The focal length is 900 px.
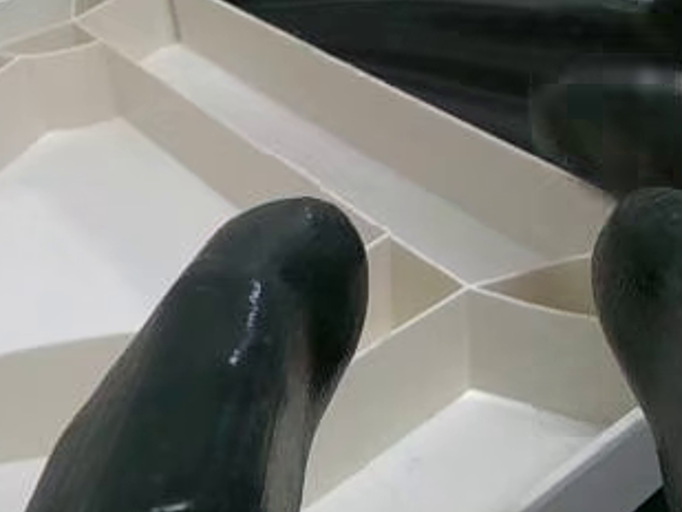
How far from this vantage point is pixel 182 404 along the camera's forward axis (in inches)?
2.48

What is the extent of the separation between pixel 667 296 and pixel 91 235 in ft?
0.79

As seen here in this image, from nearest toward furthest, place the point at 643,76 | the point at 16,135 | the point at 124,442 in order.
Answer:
the point at 124,442
the point at 643,76
the point at 16,135

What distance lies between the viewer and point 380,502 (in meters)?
0.20

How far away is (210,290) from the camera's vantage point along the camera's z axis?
0.07 meters

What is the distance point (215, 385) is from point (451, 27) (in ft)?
1.16

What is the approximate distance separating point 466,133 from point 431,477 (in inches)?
4.17

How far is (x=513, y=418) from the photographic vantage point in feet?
0.69

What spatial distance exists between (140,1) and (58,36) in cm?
3.7

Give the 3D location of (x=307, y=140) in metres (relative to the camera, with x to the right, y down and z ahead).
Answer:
(-0.011, -0.041, 0.320)

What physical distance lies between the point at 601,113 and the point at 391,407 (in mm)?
82

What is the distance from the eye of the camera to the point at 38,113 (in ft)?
1.15

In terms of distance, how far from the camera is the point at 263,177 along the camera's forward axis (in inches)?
11.11

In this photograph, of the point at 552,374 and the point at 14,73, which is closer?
the point at 552,374

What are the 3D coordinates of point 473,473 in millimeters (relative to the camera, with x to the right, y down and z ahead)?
(29, 47, 199)

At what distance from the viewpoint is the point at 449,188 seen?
27.5 centimetres

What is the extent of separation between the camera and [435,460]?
203 millimetres

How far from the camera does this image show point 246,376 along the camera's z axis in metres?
0.07

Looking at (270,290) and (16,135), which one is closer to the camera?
(270,290)

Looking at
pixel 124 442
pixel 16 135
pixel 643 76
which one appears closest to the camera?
pixel 124 442

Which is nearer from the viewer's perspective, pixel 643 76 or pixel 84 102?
pixel 643 76

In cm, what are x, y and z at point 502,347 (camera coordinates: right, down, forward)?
(3.7, 2.1, 20.9)
